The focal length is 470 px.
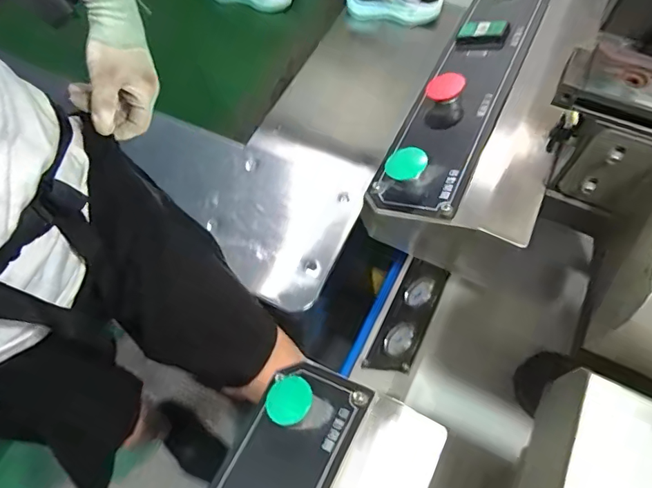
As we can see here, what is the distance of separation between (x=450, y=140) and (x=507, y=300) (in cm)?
27.5

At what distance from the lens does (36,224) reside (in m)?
0.426

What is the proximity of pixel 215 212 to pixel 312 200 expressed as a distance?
162 millimetres

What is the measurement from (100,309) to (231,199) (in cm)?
29.8

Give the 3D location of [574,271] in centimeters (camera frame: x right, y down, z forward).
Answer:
(35.2, 3.8, 68.9)

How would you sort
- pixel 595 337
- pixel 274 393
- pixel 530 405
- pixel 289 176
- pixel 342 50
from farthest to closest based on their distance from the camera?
pixel 342 50, pixel 289 176, pixel 530 405, pixel 274 393, pixel 595 337

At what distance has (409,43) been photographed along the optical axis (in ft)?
3.339

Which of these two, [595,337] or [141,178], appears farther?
[141,178]

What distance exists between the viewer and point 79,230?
1.535ft

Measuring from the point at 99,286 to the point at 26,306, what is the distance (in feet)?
0.427

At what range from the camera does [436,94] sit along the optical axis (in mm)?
494

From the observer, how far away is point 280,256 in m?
0.739

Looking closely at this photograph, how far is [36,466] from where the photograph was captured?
48.48 inches

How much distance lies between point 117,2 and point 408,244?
37.2cm

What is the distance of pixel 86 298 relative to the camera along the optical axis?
534mm

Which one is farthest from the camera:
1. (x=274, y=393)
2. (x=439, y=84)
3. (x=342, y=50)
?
(x=342, y=50)

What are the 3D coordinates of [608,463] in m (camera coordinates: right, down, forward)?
(0.170, 0.132, 0.300)

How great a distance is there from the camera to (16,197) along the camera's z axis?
38.6 cm

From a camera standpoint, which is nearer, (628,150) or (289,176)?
(628,150)

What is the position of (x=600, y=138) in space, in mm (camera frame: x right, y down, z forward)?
(206, -80, 360)

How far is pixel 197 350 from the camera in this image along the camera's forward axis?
0.613m

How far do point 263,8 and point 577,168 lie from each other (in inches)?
35.30

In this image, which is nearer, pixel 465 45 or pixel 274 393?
pixel 274 393
